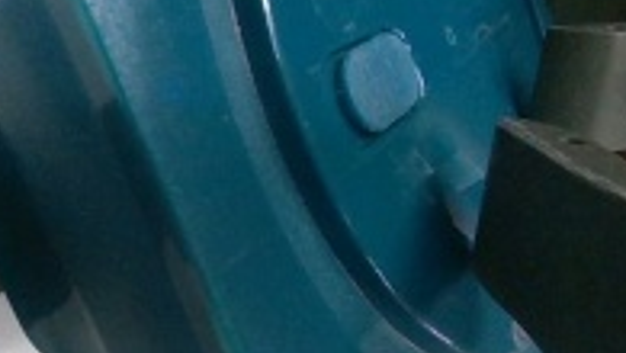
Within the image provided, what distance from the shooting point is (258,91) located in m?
0.07

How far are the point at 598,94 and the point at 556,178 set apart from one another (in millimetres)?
57

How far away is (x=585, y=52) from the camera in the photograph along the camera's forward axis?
13.1cm

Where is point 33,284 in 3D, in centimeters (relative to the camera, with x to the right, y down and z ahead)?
(-3.4, 1.3, 8.0)

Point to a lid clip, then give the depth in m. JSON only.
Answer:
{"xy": [75, 194], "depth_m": 0.063}

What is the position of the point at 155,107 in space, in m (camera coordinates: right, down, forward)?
(-0.014, -0.006, 0.059)

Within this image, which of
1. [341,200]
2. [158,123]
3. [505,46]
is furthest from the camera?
[505,46]

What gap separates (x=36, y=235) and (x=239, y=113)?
29mm

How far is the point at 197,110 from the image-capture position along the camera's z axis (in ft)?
0.21

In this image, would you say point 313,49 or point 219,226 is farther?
point 313,49

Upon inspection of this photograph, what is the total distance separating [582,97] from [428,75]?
0.04 meters

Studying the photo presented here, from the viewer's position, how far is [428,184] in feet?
0.31

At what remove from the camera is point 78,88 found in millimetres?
58

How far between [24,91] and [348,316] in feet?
0.14

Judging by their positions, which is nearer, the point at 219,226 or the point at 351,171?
the point at 219,226

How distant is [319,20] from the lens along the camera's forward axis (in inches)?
3.42

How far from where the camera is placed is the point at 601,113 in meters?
0.14

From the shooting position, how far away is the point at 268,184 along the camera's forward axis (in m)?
0.07
